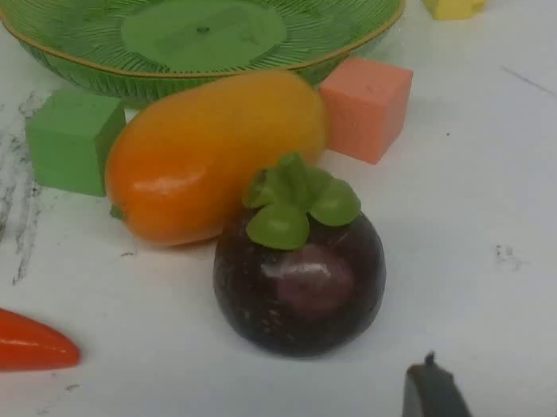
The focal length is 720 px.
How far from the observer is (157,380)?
0.261 meters

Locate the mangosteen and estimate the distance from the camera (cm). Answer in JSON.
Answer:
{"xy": [299, 276], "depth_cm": 23.9}

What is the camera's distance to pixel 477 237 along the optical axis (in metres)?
0.326

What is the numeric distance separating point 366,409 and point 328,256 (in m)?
0.059

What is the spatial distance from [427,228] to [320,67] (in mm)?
97

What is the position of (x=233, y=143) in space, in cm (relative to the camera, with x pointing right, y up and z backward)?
(-1.8, 2.6, -28.7)

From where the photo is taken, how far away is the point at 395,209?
0.340m

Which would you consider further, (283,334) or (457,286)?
(457,286)

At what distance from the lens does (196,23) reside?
47.4cm

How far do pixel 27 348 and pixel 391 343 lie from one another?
13.7 cm

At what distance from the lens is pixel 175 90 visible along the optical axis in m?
0.357

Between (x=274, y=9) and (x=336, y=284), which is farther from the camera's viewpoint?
(x=274, y=9)

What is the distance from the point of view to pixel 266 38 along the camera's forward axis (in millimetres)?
462

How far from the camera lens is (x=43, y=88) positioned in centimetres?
41.3

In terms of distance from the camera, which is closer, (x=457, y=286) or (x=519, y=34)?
(x=457, y=286)

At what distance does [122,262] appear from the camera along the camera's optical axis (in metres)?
0.308

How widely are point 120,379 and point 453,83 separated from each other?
0.870 feet

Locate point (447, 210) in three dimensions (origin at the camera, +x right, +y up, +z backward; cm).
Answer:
(7.8, -0.1, -34.0)
